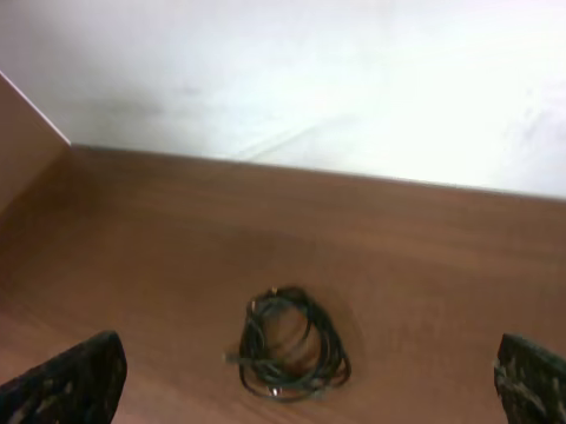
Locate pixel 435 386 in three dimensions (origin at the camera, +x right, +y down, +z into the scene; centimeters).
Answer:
(18.2, 20.8, 44.0)

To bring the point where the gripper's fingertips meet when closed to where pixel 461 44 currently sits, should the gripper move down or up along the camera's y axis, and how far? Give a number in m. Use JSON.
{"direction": "up", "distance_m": 0.231}

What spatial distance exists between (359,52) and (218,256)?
0.393 meters

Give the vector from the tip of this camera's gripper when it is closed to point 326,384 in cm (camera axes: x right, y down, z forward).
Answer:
(4.8, 18.3, 38.5)

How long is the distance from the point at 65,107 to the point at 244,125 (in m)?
0.494

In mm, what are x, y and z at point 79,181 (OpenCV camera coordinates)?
(-476, -71, 933)

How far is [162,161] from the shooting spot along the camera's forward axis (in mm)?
891

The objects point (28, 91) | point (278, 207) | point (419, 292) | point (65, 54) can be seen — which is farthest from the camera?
point (28, 91)

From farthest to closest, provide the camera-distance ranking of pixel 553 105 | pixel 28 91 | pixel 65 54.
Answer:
pixel 28 91 > pixel 65 54 > pixel 553 105

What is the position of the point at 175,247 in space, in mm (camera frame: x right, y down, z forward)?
(-193, 65, 709)

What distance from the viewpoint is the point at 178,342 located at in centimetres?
58.3

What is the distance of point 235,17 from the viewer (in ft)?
1.753

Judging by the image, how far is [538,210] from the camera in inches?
21.33

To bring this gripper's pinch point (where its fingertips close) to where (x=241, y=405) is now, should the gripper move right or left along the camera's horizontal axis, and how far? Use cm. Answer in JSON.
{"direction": "left", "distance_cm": 6.0}

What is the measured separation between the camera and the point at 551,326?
1.448 ft

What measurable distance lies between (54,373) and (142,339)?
0.583 m

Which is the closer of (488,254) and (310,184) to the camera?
(488,254)

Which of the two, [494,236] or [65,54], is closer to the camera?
[494,236]

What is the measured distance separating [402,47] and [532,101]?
0.174 metres

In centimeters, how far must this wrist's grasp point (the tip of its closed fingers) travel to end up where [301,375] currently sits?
44.0

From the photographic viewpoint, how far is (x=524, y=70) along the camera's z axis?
42.1 centimetres

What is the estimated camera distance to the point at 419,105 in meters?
0.520

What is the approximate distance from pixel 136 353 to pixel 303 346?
26.0 cm

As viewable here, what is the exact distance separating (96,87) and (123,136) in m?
0.136

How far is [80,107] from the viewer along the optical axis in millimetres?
899

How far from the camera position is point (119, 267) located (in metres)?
0.717
